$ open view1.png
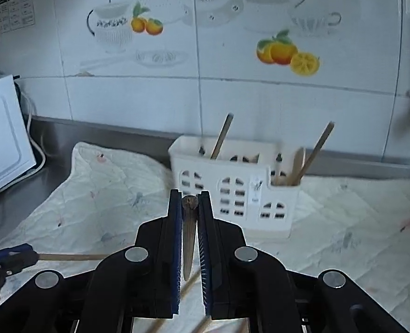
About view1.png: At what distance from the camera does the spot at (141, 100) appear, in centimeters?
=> Around 53.7 cm.
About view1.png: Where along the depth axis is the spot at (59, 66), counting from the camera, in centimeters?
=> Around 56.5 cm.
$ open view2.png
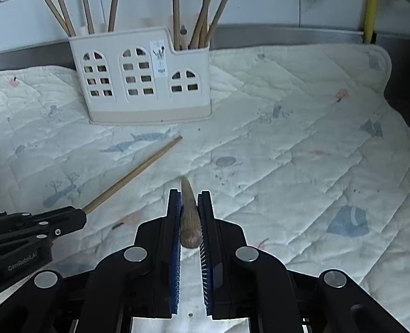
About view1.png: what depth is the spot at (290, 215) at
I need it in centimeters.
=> Around 42.1 cm.
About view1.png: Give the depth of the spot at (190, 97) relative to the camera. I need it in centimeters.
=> Around 49.8 cm.
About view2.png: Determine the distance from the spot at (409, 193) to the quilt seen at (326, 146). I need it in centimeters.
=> Around 12.5 cm.
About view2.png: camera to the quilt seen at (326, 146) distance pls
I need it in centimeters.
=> Around 34.7 cm.
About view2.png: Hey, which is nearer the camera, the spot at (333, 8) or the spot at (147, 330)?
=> The spot at (147, 330).
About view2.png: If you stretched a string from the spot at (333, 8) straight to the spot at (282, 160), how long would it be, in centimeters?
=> Around 27.7 cm.
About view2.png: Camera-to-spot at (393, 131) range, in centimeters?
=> Around 35.5 cm.
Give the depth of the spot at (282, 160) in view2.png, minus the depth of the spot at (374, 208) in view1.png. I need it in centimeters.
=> -10.0 cm.
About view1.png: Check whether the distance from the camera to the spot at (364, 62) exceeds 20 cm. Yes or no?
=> Yes.
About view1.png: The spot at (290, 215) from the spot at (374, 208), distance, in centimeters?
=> Around 16.5 cm.
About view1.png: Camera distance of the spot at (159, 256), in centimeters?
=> Around 8.6 cm.
